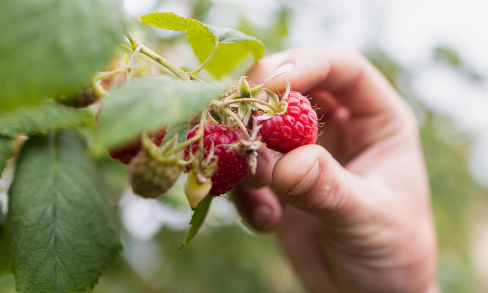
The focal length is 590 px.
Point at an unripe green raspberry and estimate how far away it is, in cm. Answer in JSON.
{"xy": [151, 175], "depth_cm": 17.4}
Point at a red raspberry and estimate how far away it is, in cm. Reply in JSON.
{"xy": [224, 155], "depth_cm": 19.8}
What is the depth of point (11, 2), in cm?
14.5
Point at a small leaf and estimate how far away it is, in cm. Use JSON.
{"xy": [151, 106], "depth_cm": 15.1}
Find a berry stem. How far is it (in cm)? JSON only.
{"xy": [157, 58], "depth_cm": 19.8}
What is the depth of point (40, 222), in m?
0.209
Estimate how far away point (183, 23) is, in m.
0.208
